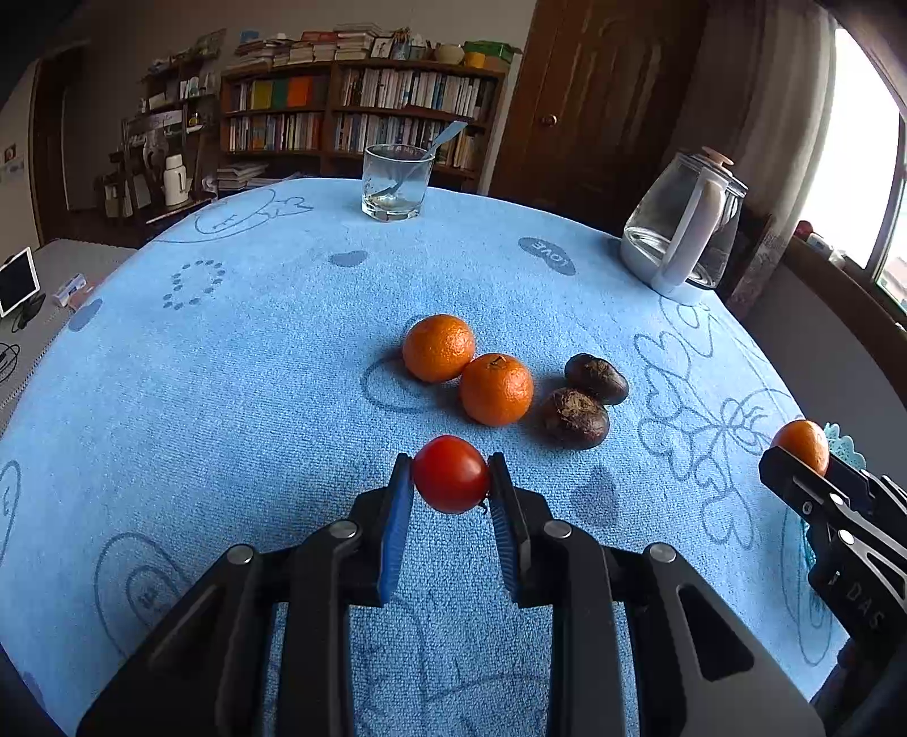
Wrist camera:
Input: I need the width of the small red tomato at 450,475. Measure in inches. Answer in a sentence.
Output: From the image, the width of the small red tomato at 450,475 is estimated at 1.1 inches.
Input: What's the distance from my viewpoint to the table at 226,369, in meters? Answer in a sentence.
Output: In camera coordinates, the table at 226,369 has a depth of 0.168 meters.
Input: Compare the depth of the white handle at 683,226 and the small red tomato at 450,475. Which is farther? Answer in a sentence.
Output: Between the white handle at 683,226 and the small red tomato at 450,475, the object deeper in the scene is the white handle.
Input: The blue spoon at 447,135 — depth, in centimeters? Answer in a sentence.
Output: The z-distance from the camera to the blue spoon at 447,135 is 27.7 centimeters.
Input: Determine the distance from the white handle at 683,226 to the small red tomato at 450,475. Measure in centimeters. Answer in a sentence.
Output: Taking depth into account, the white handle at 683,226 and the small red tomato at 450,475 are 36.4 centimeters apart.
